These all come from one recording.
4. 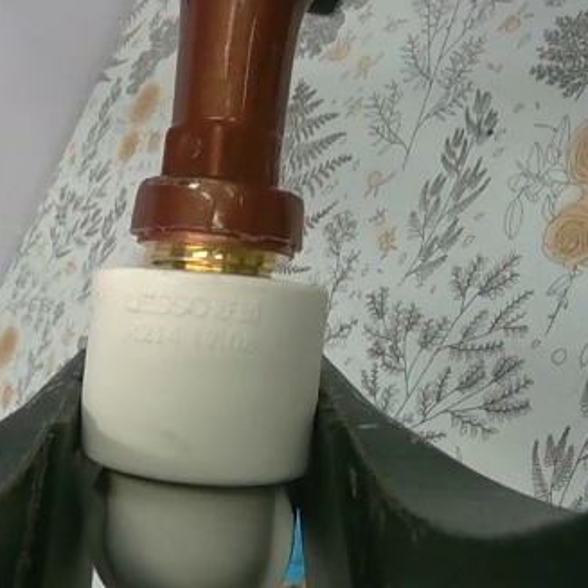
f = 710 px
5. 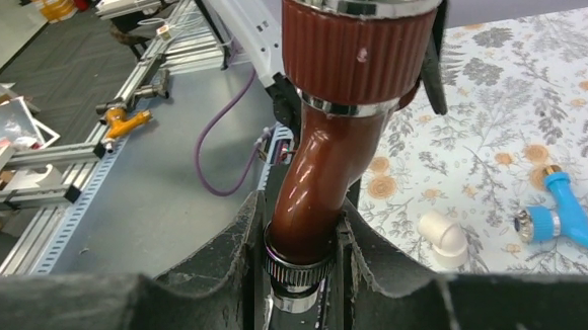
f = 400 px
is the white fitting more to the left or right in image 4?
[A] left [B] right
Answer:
A
